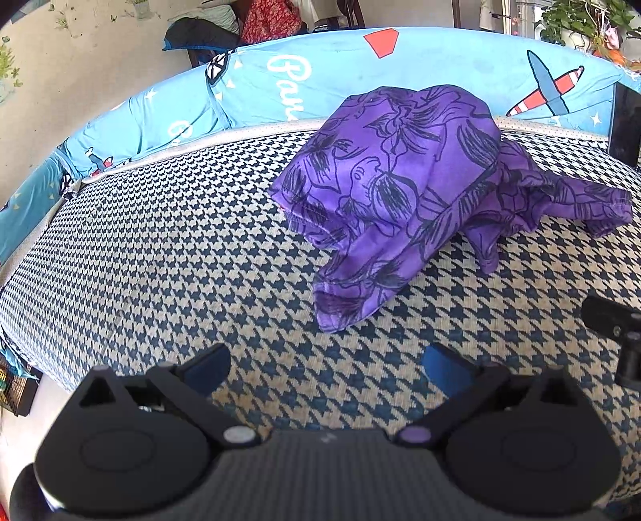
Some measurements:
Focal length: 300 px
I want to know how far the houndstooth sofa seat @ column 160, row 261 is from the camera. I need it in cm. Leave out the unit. 37.2
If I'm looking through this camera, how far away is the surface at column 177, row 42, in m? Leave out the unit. 1.348
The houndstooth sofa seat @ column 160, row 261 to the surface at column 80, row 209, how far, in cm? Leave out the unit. 49.5
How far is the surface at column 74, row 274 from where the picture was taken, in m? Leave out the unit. 0.414
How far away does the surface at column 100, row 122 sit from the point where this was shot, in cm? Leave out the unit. 58.4
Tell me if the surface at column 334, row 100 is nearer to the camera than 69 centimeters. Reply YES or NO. YES
